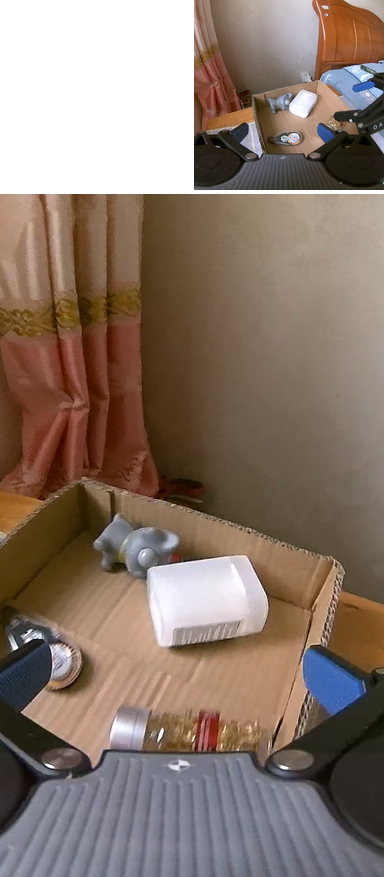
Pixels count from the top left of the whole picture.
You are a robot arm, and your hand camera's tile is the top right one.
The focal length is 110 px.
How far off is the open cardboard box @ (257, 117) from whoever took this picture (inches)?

10.8 inches

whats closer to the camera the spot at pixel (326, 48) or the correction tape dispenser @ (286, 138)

the correction tape dispenser @ (286, 138)

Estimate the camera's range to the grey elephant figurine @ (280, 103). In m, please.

0.332 metres

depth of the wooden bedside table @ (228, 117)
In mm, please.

343 millimetres

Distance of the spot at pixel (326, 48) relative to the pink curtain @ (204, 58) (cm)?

75.2 centimetres

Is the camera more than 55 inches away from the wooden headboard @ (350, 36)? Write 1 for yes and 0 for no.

0

